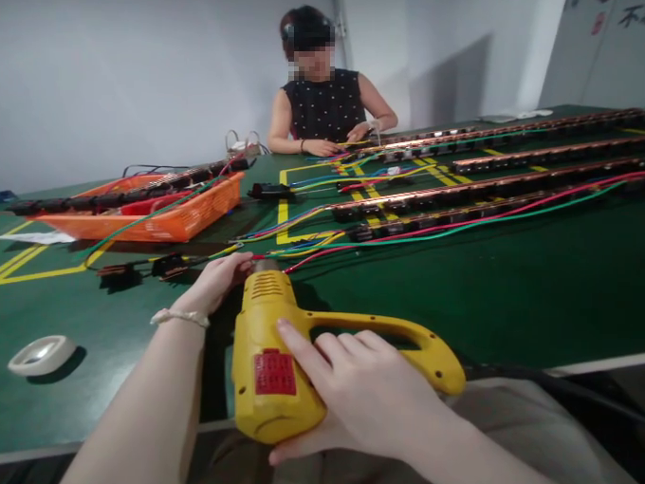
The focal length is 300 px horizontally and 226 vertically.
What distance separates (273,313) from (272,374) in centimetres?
8.1

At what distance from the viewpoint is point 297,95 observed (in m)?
1.191

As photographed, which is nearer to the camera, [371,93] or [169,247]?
[169,247]

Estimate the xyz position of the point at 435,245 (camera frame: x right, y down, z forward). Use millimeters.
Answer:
(166, 6, 447)

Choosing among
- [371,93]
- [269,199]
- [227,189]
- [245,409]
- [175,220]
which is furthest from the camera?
[371,93]

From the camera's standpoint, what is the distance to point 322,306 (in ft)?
1.272

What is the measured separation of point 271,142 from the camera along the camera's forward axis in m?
1.222

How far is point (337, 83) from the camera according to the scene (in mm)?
1161

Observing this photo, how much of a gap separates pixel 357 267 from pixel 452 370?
0.691 ft

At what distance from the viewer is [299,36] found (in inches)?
37.44

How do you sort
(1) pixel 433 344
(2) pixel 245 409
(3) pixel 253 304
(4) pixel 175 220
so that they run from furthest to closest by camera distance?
1. (4) pixel 175 220
2. (3) pixel 253 304
3. (1) pixel 433 344
4. (2) pixel 245 409

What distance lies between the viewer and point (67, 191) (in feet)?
4.275

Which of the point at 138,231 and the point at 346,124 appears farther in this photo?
the point at 346,124

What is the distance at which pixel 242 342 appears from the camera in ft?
0.927

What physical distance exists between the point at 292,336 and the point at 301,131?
1.220 meters

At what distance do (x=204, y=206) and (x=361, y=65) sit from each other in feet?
7.700

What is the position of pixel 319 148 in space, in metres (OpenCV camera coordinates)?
(-0.011, -0.437, 1.037)

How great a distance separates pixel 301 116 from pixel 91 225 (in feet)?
3.142

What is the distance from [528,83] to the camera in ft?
8.691

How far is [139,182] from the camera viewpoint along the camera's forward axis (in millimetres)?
839

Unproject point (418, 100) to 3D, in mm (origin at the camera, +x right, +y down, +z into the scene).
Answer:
(816, -1608, 2474)

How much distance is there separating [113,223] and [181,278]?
0.277 metres

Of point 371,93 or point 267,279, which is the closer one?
point 267,279
